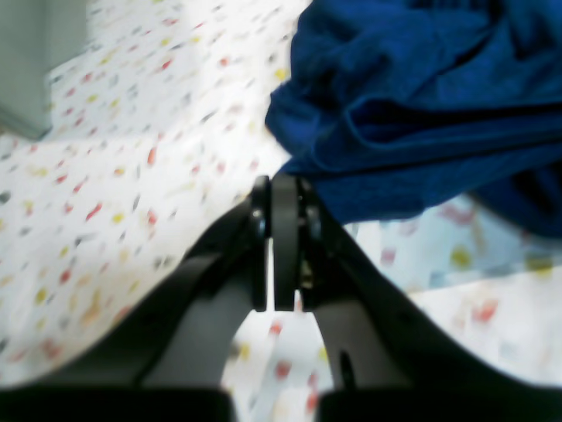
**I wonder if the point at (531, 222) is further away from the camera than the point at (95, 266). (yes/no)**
no

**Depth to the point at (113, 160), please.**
It's about 297 mm away.

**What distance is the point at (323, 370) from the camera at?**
It's roughly 185 mm from the lens.

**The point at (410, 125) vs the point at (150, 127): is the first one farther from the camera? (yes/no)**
no

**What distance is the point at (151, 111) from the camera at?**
Close to 303 mm.

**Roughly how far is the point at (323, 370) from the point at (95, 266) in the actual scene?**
I'd say 200 mm.

